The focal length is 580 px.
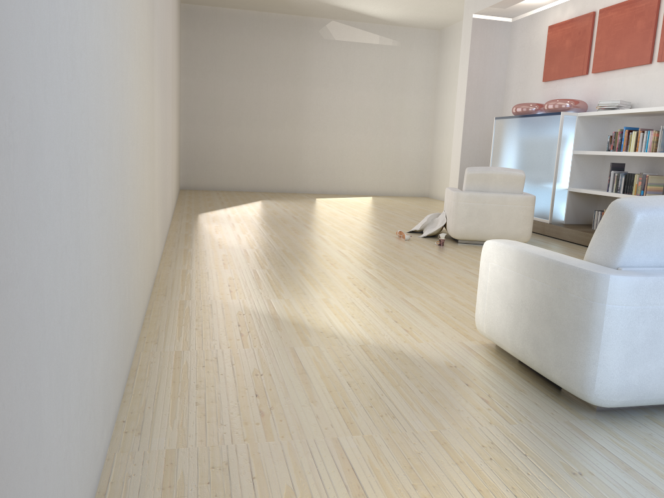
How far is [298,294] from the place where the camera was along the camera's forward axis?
3843 mm

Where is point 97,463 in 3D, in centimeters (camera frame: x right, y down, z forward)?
(-66, 60, 161)

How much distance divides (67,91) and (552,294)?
6.28 feet

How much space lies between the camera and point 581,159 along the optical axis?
23.9 ft

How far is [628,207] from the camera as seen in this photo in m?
2.15

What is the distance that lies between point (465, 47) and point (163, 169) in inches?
253

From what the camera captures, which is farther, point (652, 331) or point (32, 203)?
point (652, 331)

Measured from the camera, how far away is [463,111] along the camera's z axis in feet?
31.6

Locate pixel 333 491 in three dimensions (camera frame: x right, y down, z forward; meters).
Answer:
(0.00, 0.69, 1.65)

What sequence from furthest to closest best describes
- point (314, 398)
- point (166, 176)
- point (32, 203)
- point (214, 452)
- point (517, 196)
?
point (517, 196), point (166, 176), point (314, 398), point (214, 452), point (32, 203)

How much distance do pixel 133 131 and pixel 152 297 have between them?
1358 millimetres

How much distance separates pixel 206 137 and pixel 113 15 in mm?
10071

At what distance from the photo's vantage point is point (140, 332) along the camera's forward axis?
2912 mm

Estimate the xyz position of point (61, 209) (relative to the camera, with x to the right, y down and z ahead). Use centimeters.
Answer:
(-54, -8, 114)

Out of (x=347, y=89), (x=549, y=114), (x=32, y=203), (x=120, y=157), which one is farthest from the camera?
(x=347, y=89)

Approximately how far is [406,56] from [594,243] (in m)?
10.8

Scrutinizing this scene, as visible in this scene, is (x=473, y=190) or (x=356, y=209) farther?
(x=356, y=209)

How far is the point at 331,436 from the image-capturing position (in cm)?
196

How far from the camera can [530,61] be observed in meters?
8.99

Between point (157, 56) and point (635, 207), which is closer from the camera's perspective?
point (635, 207)

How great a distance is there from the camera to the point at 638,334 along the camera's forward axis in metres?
2.11

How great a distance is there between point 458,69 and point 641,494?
1079 centimetres

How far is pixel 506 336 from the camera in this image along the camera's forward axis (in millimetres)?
2678
